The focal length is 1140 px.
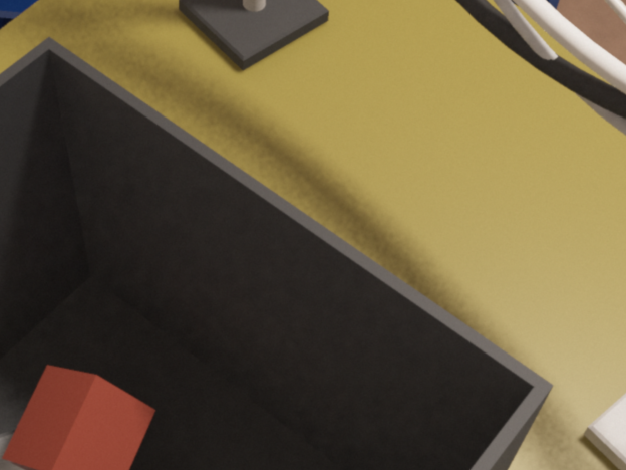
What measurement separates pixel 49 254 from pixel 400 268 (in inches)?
9.27

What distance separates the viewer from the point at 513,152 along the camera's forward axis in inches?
33.02

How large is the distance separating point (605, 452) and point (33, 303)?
0.36 meters

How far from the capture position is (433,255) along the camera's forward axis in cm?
78.4

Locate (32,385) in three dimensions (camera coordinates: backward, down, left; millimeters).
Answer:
(-705, 93, 173)

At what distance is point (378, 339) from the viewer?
0.55m

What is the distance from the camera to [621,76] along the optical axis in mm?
605

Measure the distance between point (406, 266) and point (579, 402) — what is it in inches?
5.67

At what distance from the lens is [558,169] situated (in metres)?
0.83

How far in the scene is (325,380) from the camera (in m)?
0.62

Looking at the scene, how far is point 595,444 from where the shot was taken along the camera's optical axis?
0.71 meters

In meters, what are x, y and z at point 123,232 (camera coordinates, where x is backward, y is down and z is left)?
(-0.665, -0.001, 0.110)

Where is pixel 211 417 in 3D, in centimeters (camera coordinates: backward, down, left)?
(-70.1, 11.2, 6.2)

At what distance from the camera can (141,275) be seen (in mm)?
691

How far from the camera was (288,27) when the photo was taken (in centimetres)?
87.3

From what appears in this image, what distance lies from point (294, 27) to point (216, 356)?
294 mm
